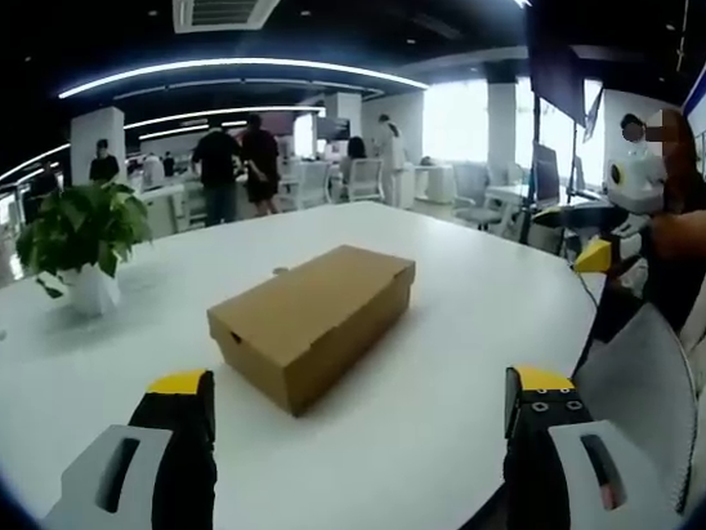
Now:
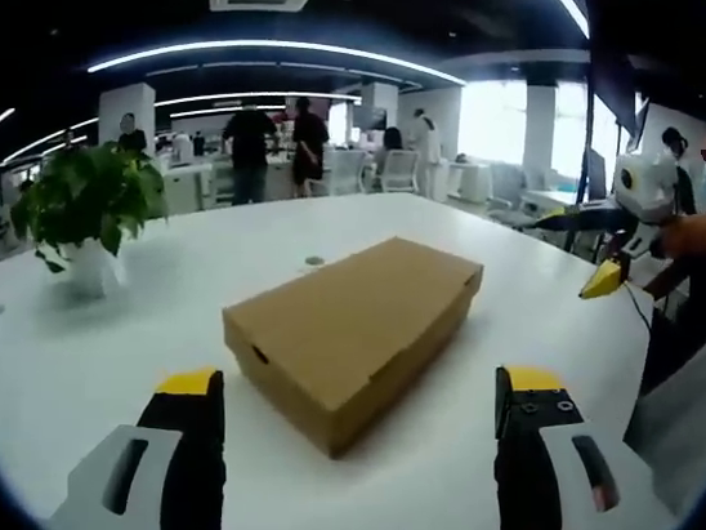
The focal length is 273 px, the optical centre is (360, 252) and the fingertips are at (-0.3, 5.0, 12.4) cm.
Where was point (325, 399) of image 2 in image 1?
[278, 358]
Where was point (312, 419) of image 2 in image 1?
[273, 382]
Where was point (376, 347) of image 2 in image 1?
[318, 324]
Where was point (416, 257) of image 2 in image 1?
[358, 259]
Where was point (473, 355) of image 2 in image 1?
[411, 335]
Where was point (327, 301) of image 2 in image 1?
[285, 296]
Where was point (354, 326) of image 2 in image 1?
[304, 312]
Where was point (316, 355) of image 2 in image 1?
[274, 332]
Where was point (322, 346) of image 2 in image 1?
[279, 327]
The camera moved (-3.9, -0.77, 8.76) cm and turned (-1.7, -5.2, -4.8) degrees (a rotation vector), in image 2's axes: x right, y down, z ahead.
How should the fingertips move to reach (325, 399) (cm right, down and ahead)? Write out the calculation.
Match in image 1: (278, 358)
Lens distortion: too large to triangulate
Depth by eye ≈ 15.9 cm
Right of the camera ≈ -2.3 cm
Down from the camera ≈ 9.6 cm
Offset = (right, down, depth) − fingertips = (-2.3, 9.6, 15.9) − (-0.3, 5.0, 12.4) = (-2.0, 4.6, 3.5) cm
Between the fingers? no
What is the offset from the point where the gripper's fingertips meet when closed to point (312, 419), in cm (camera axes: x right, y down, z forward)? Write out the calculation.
Match in image 1: (273, 382)
Lens distortion: too large to triangulate
Depth by eye ≈ 17.5 cm
Right of the camera ≈ -3.6 cm
Down from the camera ≈ 12.6 cm
Offset = (right, down, depth) − fingertips = (-3.6, 12.6, 17.5) − (-0.3, 5.0, 12.4) = (-3.3, 7.6, 5.1) cm
Between the fingers? no
